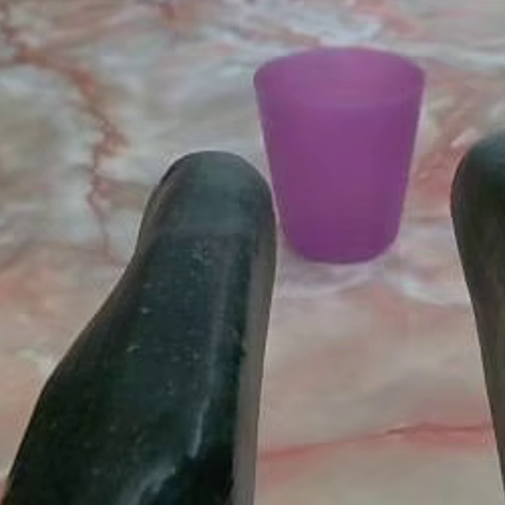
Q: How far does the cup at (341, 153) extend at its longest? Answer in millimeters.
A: 97 millimeters
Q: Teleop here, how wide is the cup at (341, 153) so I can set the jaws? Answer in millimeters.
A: 63 millimeters
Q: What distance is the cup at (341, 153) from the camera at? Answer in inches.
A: 13.2 inches
